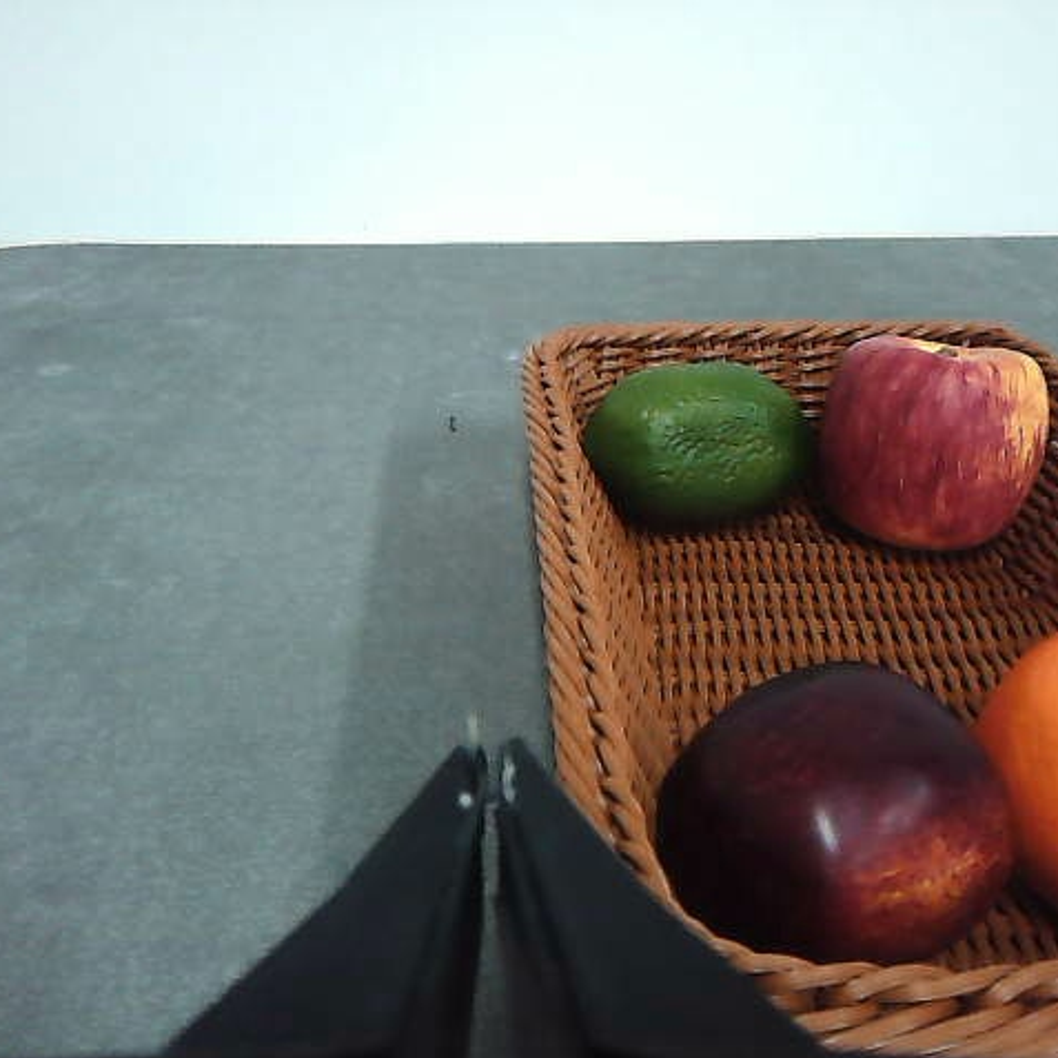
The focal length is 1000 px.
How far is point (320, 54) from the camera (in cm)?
65.2
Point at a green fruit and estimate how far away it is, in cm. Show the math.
Position in the image: (688, 442)
Endpoints: (691, 365), (701, 520)
Span in the image = sqrt((701 - 691)^2 + (520 - 365)^2) = 155 px
Real span ≈ 5.4 cm
Depth = focal length * real span / span in the image = 1000 * 5.4 / 155 = 34.8 cm
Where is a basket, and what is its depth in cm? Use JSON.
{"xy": [664, 622], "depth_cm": 32.4}
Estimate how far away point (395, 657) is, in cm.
32.9
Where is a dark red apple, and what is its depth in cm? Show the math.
Position in the image: (832, 819)
Endpoints: (657, 812), (1008, 812)
Span in the image = 1008 - 657 = 351 px
Real span ≈ 6.7 cm
Depth = focal length * real span / span in the image = 1000 * 6.7 / 351 = 19.1 cm
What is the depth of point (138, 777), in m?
0.285
